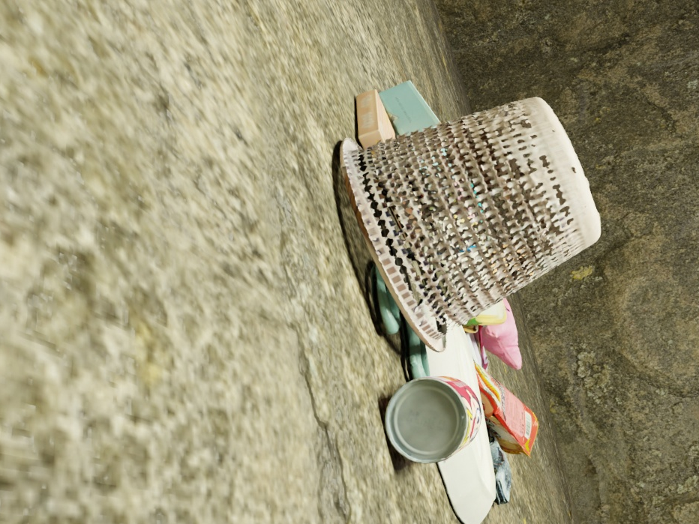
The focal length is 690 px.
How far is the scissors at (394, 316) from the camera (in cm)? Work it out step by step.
Edges: (369, 266), (429, 374)
Actual size across the line of sight ≈ 12.1 cm
Size in the image = √((429 − 369)² + (374 − 266)²) = 124 px
Distance = focal length × actual size ÷ size in the image = 690 × 12.1 ÷ 124 = 67.3 cm
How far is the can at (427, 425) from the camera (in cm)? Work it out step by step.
Edges: (384, 420), (481, 419)
Actual size across the line of sight ≈ 8.0 cm
Size in the image = √((481 − 384)² + (420 − 419)²) = 97 px
Distance = focal length × actual size ÷ size in the image = 690 × 8.0 ÷ 97 = 56.9 cm
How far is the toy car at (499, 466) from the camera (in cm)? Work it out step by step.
Edges: (493, 436), (500, 504)
Actual size across the line of sight ≈ 9.2 cm
Size in the image = √((500 − 493)² + (504 − 436)²) = 68 px
Distance = focal length × actual size ÷ size in the image = 690 × 9.2 ÷ 68 = 93.4 cm
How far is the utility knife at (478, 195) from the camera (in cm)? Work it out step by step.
Edges: (476, 175), (484, 241)
Actual size across the line of sight ≈ 10.5 cm
Size in the image = √((484 − 476)² + (241 − 175)²) = 66 px
Distance = focal length × actual size ÷ size in the image = 690 × 10.5 ÷ 66 = 109.8 cm
